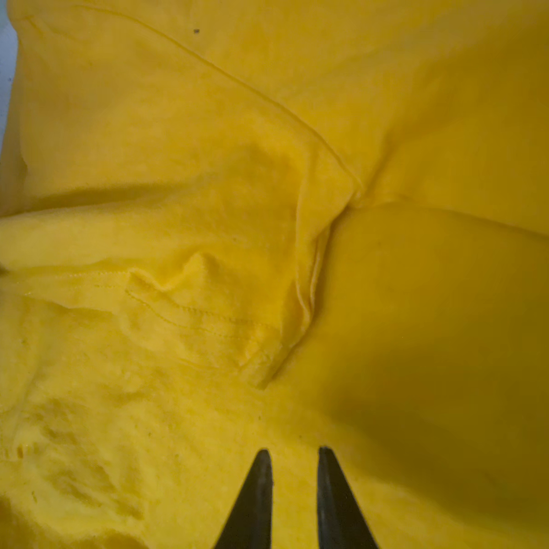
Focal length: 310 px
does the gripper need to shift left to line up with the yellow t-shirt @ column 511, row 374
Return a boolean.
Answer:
False
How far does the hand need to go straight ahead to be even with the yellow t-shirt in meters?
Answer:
0.013 m
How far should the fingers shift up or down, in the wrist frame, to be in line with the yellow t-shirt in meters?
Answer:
0.022 m up
